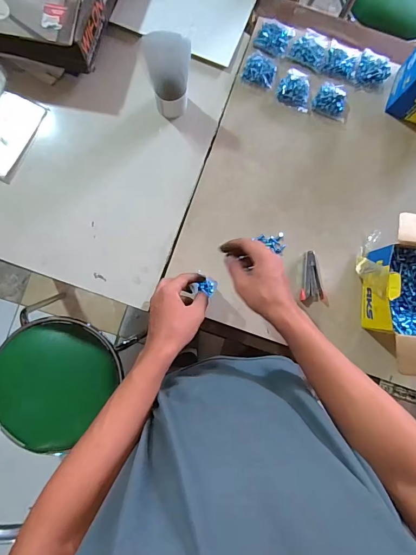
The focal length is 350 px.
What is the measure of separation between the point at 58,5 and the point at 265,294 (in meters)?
0.58

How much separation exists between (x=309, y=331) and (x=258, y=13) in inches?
25.94

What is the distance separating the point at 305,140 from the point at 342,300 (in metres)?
0.32

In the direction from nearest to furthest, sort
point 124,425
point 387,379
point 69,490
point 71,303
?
point 69,490 → point 124,425 → point 387,379 → point 71,303

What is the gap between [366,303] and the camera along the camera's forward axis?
64.1 centimetres

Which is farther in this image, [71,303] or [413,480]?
[71,303]

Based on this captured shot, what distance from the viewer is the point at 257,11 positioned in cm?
70.7

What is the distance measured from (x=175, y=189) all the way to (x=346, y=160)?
33.6 centimetres

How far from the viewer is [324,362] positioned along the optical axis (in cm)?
42.2

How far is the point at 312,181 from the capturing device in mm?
675

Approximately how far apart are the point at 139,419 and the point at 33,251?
39.1 centimetres

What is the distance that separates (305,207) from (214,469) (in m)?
0.52

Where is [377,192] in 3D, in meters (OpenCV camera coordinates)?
(0.330, -0.165, 0.682)

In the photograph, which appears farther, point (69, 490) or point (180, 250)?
point (180, 250)

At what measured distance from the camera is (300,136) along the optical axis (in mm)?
680

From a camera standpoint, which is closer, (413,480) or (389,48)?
(413,480)

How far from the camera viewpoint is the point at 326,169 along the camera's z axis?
2.221ft

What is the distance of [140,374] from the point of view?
43.3cm

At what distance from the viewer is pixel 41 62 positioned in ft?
2.17

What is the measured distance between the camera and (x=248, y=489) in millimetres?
256

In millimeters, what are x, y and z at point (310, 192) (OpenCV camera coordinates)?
(197, -165, 675)

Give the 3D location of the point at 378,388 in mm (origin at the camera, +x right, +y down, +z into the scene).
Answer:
(194, 127, 398)

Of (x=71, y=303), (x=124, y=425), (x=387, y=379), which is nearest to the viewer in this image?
(x=124, y=425)
